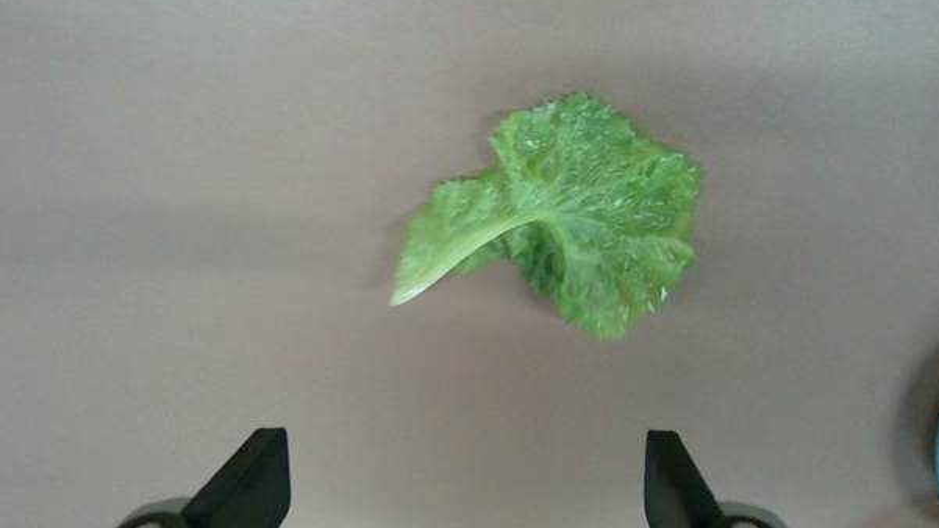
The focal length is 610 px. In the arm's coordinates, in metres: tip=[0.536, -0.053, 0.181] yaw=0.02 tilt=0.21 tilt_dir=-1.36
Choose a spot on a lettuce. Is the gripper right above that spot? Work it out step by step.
Lettuce: pixel (585, 199)
Where the gripper would land: (472, 252)
Error right in the picture ≈ 0.060 m
Error up in the picture ≈ 0.032 m
Picture right, in the arm's axes = (cos(yaw), sin(yaw)) = (cos(0.02), sin(0.02)) = (1.000, 0.020)
Picture up, in the arm's axes = (-sin(yaw), cos(yaw)) = (-0.020, 1.000)
Move = error right · picture right + error up · picture up = 0.060 · (1.000, 0.020) + 0.032 · (-0.020, 1.000) = (0.059, 0.033) m
New position = tip + move = (0.536, -0.053) + (0.059, 0.033) = (0.595, -0.020) m
Length of the move = √(0.059² + 0.033²) = 0.068 m
Lined up (within 0.02 m)? 0.068 ≥ 0.02, so no
